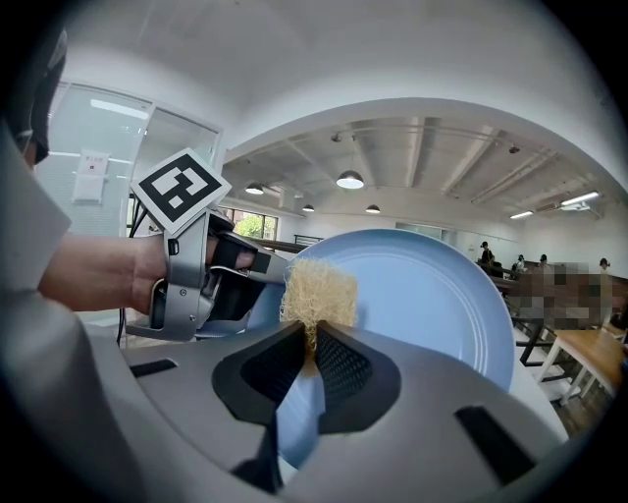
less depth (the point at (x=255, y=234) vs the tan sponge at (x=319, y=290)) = The tan sponge at (x=319, y=290).
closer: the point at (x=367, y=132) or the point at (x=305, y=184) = The point at (x=367, y=132).
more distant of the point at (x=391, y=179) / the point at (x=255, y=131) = The point at (x=391, y=179).
